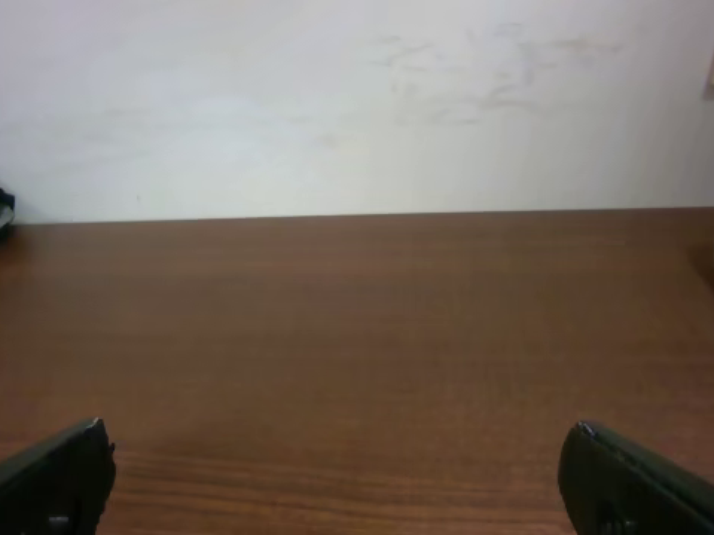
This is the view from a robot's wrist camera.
larger camera distance the white wall at x=341, y=103 or pixel x=289, y=286 - The white wall at x=341, y=103
depth of pixel x=342, y=55 - 55.5 centimetres
pixel x=217, y=94 z-depth - 58.1 centimetres
